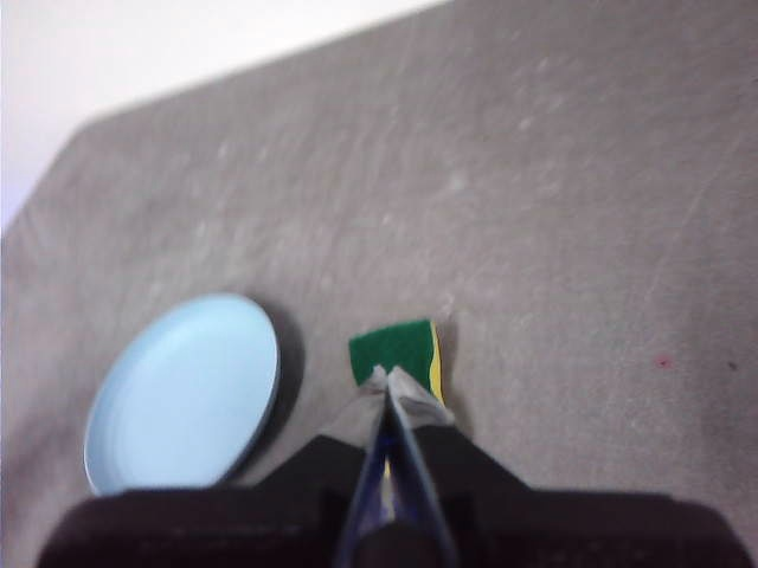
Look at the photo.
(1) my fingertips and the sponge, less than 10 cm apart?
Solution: No
